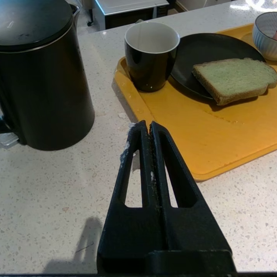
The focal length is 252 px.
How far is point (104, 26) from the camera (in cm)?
177.5
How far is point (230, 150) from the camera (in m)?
0.403
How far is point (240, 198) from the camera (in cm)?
35.9
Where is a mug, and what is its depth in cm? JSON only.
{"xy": [151, 54], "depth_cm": 38.6}
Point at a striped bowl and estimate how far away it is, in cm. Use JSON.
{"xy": [276, 50], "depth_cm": 49.0}
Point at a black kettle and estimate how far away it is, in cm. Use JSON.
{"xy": [33, 77], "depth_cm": 28.6}
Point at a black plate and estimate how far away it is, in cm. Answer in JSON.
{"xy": [206, 49], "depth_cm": 53.3}
